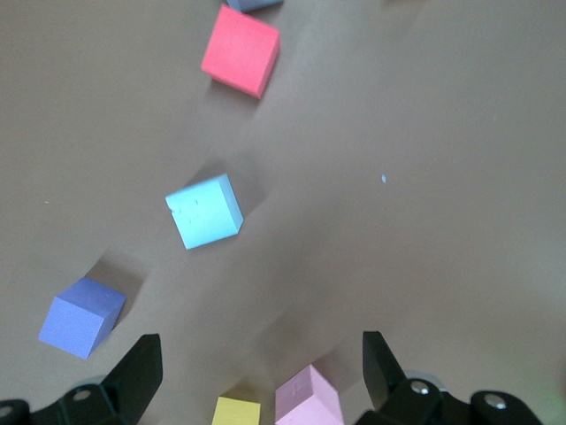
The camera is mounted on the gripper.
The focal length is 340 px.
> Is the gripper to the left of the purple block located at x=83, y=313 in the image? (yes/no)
No.
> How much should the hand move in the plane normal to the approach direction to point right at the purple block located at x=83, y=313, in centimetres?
21.6cm left, 7.9cm down.
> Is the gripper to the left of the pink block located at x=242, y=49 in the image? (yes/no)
No.
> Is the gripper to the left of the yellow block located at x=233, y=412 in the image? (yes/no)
No.
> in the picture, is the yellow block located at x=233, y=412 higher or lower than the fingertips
Lower.
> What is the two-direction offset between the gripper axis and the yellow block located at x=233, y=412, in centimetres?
5.7cm left, 23.9cm down.
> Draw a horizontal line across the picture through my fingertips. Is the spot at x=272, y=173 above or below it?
Above.
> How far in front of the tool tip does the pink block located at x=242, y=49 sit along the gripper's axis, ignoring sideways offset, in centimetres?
About 18.8cm.
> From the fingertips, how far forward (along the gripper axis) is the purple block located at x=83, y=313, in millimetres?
About 216mm.
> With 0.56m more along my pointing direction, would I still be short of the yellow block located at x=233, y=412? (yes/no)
No.
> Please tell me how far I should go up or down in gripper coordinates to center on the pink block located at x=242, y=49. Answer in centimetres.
19.8cm up.
